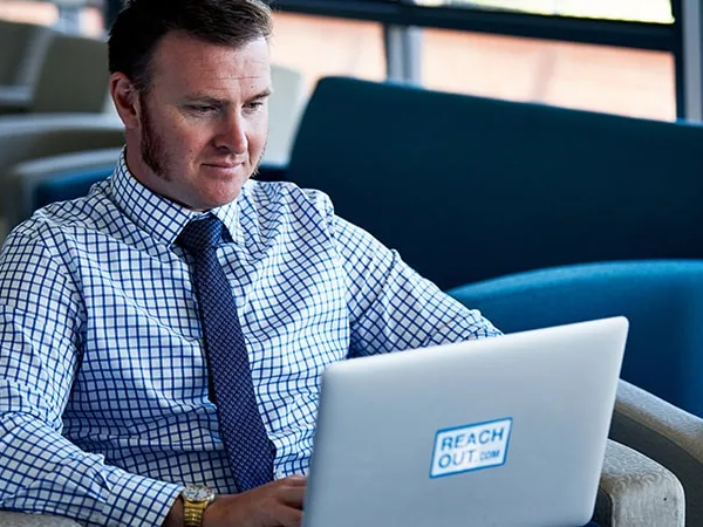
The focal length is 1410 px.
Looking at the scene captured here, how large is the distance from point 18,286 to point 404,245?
5.49ft

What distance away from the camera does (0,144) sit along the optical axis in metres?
4.81

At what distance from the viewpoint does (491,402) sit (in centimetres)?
157

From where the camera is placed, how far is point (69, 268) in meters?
2.01

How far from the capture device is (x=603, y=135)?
3.15 meters

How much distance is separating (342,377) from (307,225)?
0.80 meters

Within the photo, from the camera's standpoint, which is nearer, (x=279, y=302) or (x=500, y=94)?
(x=279, y=302)

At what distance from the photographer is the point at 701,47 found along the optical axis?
12.4 feet

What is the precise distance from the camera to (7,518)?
69.9 inches

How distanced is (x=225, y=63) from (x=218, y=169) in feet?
0.49

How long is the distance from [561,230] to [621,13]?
43.1 inches

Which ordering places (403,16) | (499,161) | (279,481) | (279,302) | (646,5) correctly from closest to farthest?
1. (279,481)
2. (279,302)
3. (499,161)
4. (646,5)
5. (403,16)

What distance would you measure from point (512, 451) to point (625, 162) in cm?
159

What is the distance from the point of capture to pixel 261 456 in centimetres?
203

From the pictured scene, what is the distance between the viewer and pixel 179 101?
202cm

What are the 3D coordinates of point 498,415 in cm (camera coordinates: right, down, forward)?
(16, 17, 158)

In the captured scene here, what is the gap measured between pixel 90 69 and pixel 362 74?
104 centimetres

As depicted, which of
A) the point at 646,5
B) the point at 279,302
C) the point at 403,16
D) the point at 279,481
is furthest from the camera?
the point at 403,16

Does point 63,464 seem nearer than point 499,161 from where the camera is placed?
Yes

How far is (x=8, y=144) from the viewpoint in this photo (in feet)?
15.8

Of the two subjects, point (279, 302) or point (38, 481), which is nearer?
point (38, 481)

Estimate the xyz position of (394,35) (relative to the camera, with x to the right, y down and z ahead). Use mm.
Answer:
(153, -816, 5061)

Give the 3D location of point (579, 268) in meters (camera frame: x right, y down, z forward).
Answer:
(0.45, 0.01, 2.82)
